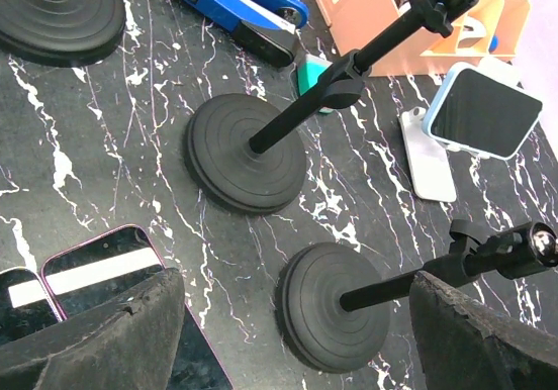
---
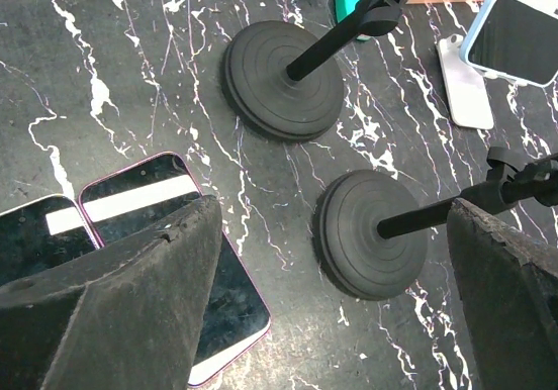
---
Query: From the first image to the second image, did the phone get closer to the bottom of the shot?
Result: No.
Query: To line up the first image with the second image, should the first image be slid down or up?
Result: Up.
